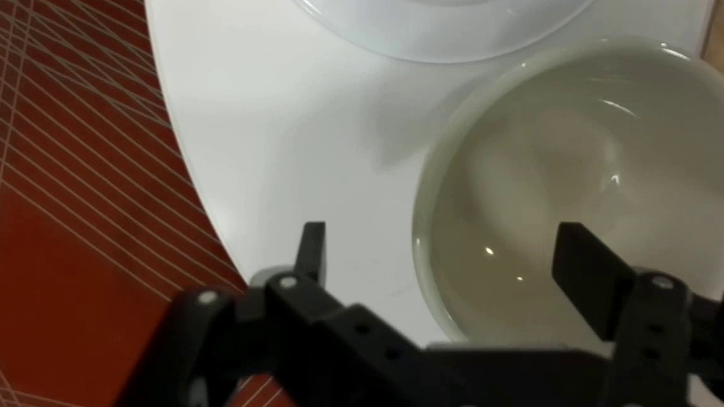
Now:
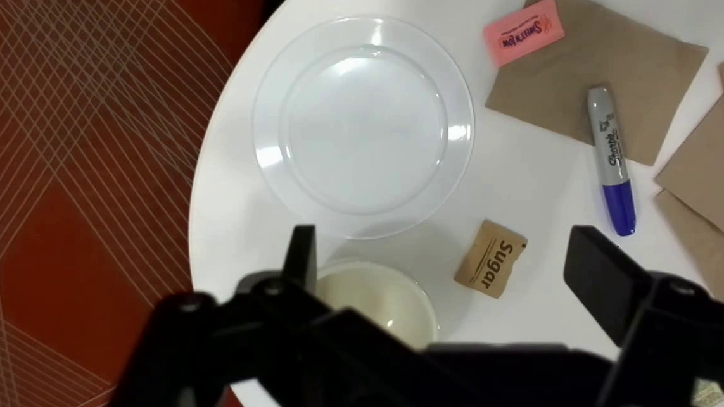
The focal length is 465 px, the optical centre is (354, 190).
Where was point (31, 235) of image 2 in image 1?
[2, 271]
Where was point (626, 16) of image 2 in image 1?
out of view
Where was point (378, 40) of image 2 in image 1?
out of view
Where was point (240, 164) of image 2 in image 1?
out of view
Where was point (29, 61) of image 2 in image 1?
out of view
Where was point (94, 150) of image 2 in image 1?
[40, 130]
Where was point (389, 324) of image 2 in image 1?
[594, 203]
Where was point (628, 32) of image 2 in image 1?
out of view
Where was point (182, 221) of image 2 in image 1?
[190, 192]
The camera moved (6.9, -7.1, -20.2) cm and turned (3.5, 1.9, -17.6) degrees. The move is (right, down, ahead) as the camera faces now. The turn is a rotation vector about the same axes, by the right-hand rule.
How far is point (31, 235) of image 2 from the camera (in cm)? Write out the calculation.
Same point in image 1: (2, 271)
Lens distortion: small
Without the rotation = (2, 271) rotated by (-3.5, -1.9, 17.6) degrees = (-38, 186)
Disparity in x = -38 - 31 = -69 px
Pixels from centre = -38 - 354 = -392 px
Depth = (focal length * move right - pixels from centre * move ahead) / disparity = (465 * 6.9 - (-392) * (-20.2)) / (-69) = (3208.5 - 7918.4) / (-69) = -4709.9 / (-69) = 68.3 cm
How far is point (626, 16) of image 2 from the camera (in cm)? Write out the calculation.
Same point in image 1: out of view, so can't triangulate
Depth by eye ~ 38.8 cm
